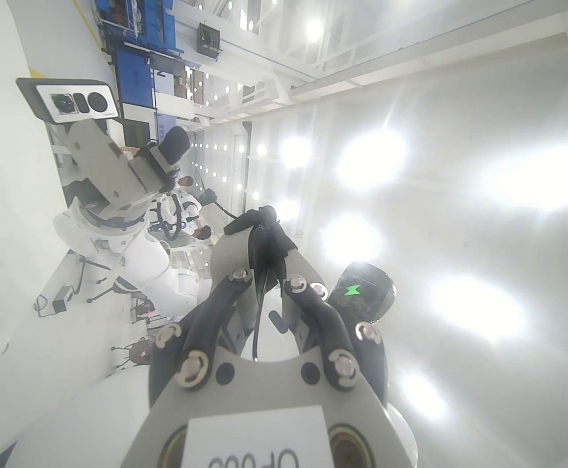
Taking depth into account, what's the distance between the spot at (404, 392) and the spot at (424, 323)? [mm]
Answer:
Around 1429 mm, point to point.
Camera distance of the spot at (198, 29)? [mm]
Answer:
That's 4116 mm.
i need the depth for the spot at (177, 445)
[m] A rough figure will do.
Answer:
It's roughly 0.04 m from the lens.
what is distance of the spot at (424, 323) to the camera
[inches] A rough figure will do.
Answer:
Around 141 in.
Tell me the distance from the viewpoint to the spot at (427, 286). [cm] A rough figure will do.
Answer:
The camera is 356 cm from the spot at (427, 286).
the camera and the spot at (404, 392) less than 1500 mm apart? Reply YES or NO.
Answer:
NO.
